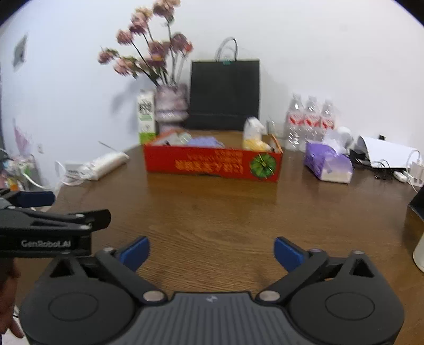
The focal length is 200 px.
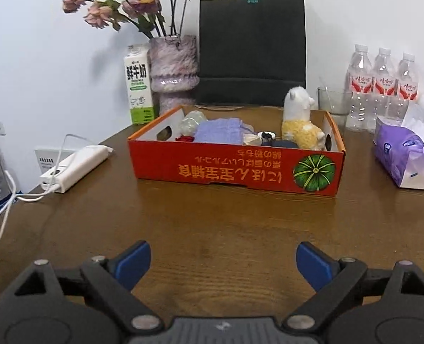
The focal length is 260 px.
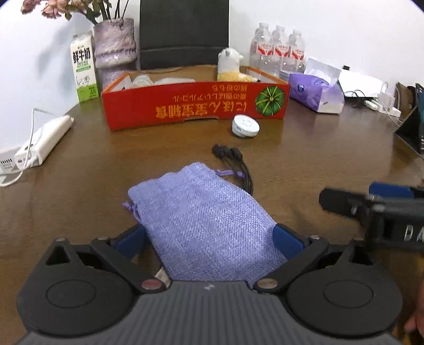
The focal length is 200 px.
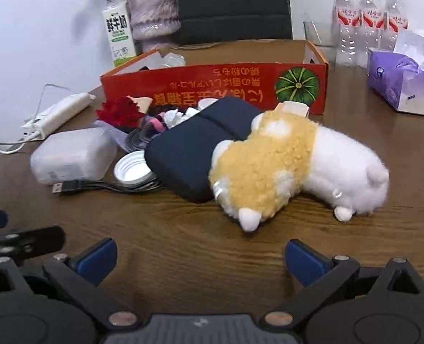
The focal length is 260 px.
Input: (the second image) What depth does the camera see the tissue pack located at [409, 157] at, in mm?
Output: 320 mm
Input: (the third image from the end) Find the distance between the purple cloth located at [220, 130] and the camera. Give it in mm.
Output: 482 mm
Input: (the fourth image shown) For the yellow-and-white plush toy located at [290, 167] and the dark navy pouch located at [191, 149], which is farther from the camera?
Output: The dark navy pouch
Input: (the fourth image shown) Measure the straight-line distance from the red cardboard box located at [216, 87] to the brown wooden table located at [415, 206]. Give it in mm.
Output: 266 mm
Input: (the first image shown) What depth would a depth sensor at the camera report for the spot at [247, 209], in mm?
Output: 326 mm
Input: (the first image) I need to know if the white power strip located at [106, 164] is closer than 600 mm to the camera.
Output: Yes
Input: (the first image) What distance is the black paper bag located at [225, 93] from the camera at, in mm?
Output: 607 mm
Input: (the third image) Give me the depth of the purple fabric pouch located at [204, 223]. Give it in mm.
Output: 151 mm
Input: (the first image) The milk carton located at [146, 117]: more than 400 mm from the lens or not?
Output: Yes
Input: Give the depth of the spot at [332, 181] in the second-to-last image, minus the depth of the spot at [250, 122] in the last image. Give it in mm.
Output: -45 mm
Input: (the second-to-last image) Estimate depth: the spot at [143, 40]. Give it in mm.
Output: 426 mm
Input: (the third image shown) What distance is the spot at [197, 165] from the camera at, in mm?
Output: 204 mm
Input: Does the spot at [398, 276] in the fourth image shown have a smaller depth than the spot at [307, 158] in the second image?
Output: Yes
